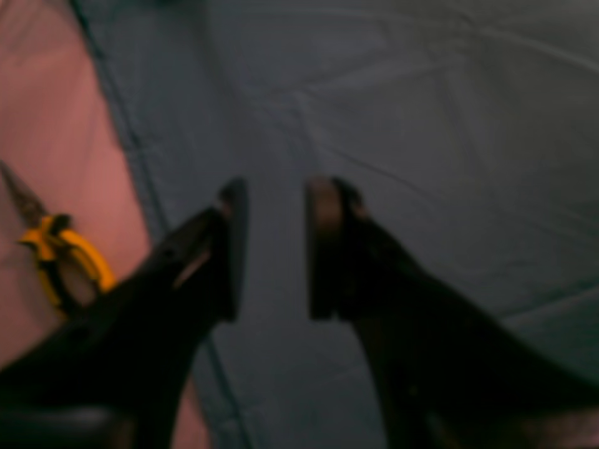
### Please report the distance between the lens and the surface at 24,347. (Unit: centimetres)
29.5 cm

### Depth reading at the surface at 66,265 in centimetres?
29.8 cm

### From where this photo was taken, how far away is the surface at 186,35 in centimetres?
32.3 cm

### How far from the camera would you say the surface at 362,154 is in centimetres?
31.0 cm

### depth of the surface at 581,275
(Unit: centimetres)
29.9 cm

### What's the camera's distance to the surface at 154,83 in centimetres?
31.8 cm

### Looking at this photo, what's the depth of the surface at 336,32 in centimetres?
32.2 cm

